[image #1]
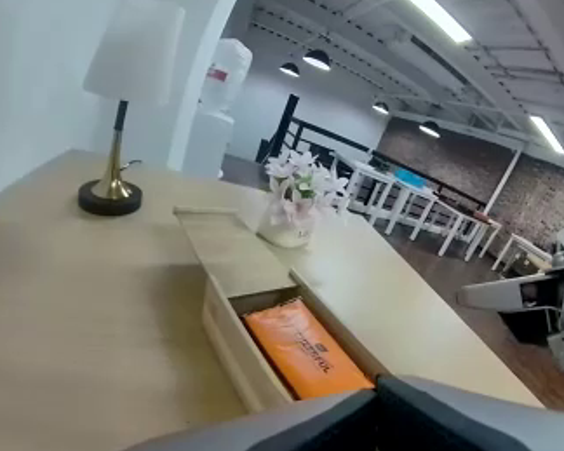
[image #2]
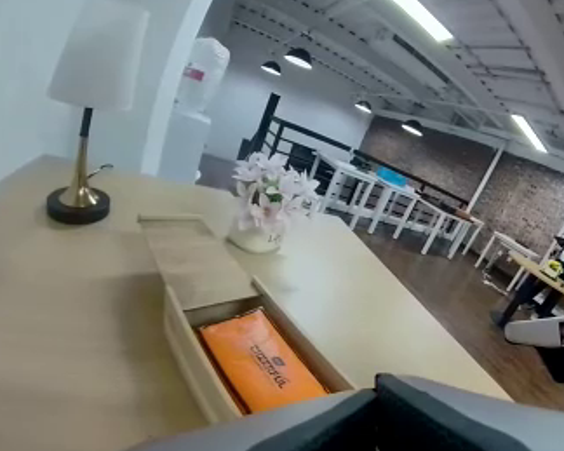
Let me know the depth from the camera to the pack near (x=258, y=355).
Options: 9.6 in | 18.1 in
9.6 in
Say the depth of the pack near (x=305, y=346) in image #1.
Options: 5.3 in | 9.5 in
9.5 in
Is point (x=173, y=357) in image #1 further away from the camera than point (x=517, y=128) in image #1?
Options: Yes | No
No
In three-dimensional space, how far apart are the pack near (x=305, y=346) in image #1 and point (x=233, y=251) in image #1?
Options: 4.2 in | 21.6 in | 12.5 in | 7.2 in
7.2 in
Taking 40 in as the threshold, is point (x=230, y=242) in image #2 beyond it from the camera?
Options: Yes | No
No
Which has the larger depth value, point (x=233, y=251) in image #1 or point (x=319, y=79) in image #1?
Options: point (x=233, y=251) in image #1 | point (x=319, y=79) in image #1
point (x=319, y=79) in image #1
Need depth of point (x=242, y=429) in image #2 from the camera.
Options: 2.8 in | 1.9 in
2.8 in
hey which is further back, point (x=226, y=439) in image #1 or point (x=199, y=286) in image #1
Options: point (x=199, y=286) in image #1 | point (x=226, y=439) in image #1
point (x=199, y=286) in image #1
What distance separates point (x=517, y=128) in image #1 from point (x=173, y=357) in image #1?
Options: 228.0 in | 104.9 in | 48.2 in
228.0 in
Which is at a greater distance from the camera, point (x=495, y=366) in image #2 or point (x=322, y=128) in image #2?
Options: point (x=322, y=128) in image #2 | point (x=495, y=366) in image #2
point (x=322, y=128) in image #2
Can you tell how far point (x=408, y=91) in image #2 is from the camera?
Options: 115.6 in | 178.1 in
178.1 in
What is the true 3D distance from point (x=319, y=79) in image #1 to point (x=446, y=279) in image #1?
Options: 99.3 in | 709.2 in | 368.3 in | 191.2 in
191.2 in
